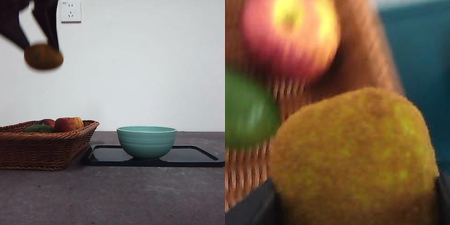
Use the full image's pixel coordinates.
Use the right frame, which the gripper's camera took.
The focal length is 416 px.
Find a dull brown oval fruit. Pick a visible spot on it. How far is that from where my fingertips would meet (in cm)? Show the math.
Where the fingertips would meet: pixel (363, 187), depth ≈ 12.3 cm
Dull brown oval fruit: pixel (355, 197), depth ≈ 10.2 cm
Ahead = object depth - fingertip depth = 10.2 - 12.3 = -2.1 cm
Right of the fingertips ≈ -0.2 cm
Down from the fingertips ≈ -0.3 cm
Total distance = √(ahead² + right² + down²) = √((-2.1)² + (-0.2)² + (-0.3)²) = 2.1 cm
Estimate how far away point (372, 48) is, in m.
0.30
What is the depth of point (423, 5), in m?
0.39
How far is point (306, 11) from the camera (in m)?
0.28
